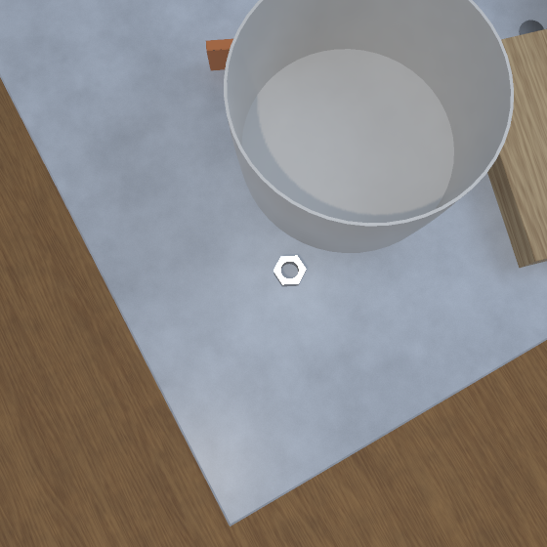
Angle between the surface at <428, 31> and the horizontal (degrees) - 87°
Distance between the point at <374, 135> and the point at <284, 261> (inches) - 6 inches
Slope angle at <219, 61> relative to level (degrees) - 90°
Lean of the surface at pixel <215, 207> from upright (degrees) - 90°
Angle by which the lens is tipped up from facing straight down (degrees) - 10°
